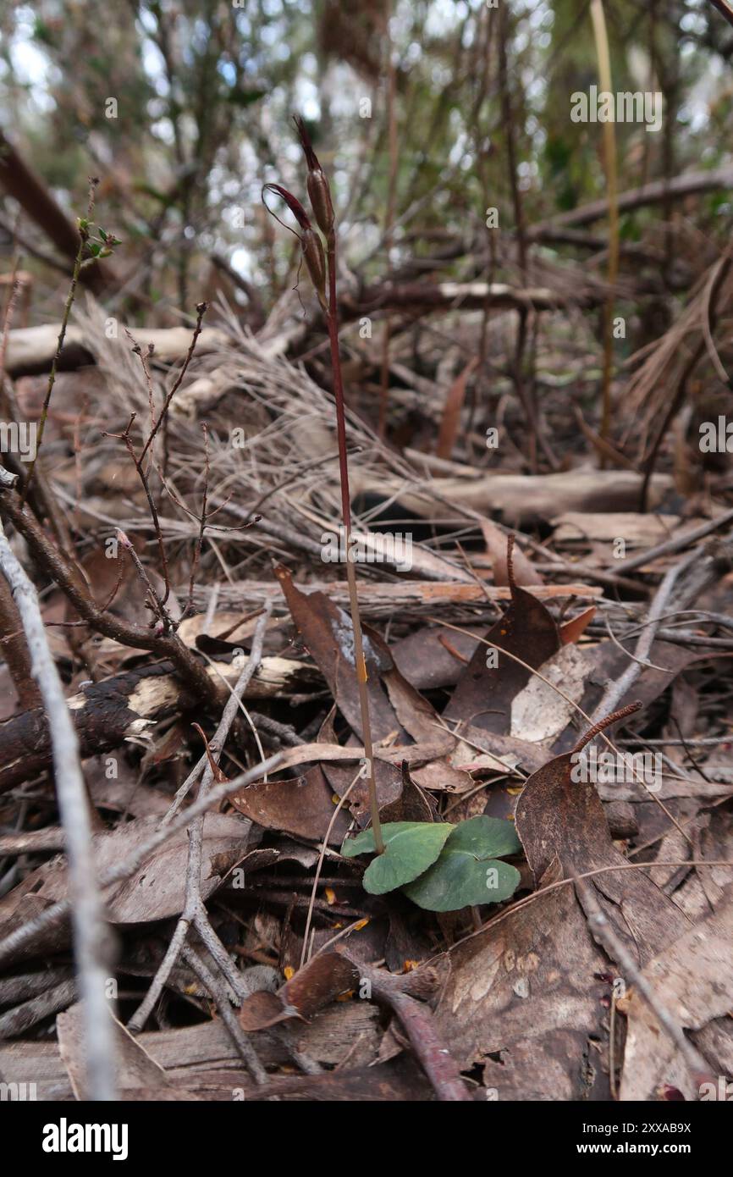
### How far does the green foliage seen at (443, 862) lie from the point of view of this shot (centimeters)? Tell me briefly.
Estimated at 23.9 cm.

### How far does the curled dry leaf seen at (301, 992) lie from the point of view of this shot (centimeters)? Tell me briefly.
Estimated at 21.7 cm.

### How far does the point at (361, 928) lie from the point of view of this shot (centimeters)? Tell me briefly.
Estimated at 24.4 cm.

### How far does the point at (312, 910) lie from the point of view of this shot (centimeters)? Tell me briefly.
Estimated at 24.8 cm.

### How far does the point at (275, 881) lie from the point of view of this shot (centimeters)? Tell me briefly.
Estimated at 25.6 cm.

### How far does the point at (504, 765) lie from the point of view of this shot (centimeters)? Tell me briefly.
Estimated at 28.1 cm.

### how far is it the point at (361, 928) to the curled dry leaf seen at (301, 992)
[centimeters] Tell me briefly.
Looks like 3.1 cm.

